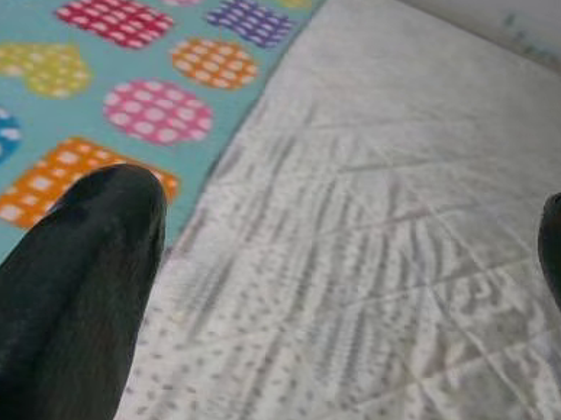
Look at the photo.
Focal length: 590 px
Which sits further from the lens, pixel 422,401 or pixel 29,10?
pixel 29,10

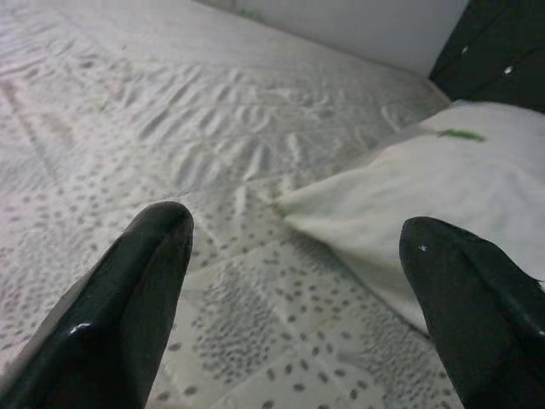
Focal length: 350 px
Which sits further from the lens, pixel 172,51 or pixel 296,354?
pixel 172,51

